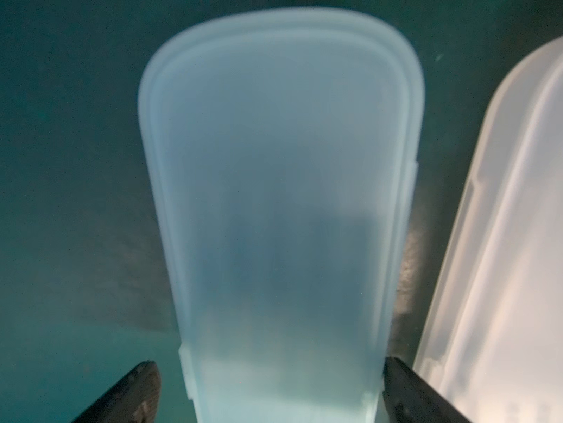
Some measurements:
Can you tell how far the spot at column 144, row 129 is from the camera? Answer: 0.079 metres
From where this photo was taken, how far away is the spot at column 440, row 20? Answer: 0.066 metres
Looking at this photo, what's the depth of the spot at column 181, row 16? Answer: 0.069 metres
What distance is the spot at column 522, row 217 from the camera at? Answer: 0.074 metres
